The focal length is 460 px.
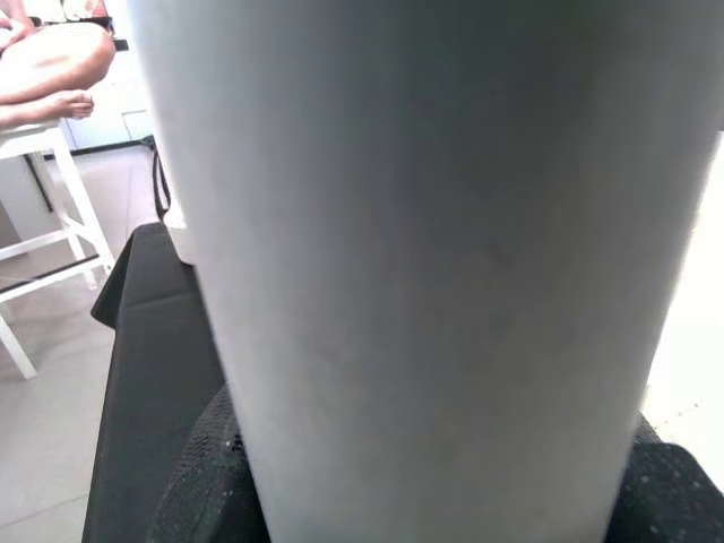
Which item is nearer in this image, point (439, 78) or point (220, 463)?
point (439, 78)

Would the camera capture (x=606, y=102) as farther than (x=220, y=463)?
No

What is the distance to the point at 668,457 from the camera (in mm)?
63

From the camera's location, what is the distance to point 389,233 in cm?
4.5

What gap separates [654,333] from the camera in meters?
0.054

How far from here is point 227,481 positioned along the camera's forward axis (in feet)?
0.198

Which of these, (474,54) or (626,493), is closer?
(474,54)

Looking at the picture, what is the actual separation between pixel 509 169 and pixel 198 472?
0.054 m

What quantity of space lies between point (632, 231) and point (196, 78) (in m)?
0.045

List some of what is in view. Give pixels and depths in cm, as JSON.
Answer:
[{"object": "leg", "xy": [420, 260], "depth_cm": 4.5}]

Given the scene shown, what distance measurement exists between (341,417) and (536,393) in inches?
0.89

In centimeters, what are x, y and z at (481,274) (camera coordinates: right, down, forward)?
(1.2, 0.1, 4.5)

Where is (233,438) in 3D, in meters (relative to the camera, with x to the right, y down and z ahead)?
(-0.018, 0.024, 0.065)

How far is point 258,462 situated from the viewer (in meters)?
0.062

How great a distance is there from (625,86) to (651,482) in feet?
0.169

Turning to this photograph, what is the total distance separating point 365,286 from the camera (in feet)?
0.155

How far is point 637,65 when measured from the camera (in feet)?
0.127

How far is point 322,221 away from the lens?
0.046 metres
